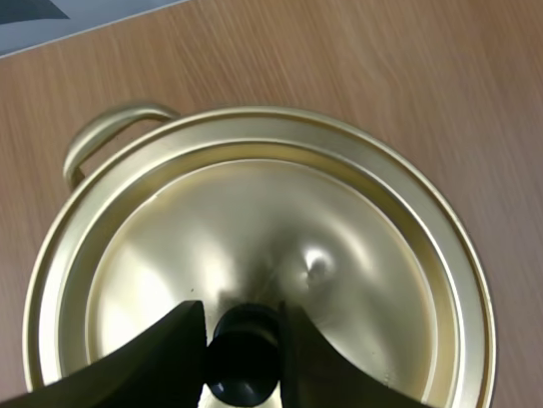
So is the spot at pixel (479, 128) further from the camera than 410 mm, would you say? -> no
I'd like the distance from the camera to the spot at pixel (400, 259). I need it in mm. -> around 149 mm
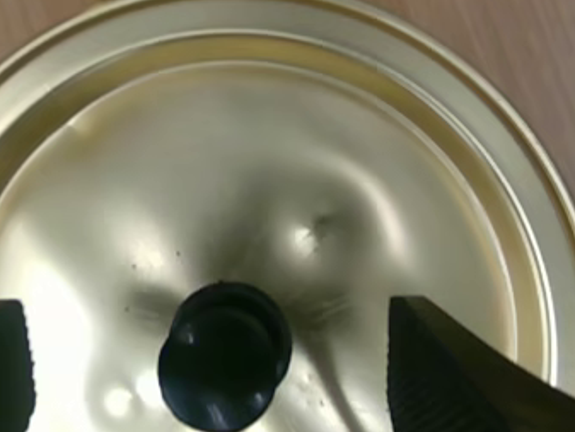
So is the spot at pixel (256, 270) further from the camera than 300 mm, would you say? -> no
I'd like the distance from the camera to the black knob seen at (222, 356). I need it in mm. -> around 140 mm
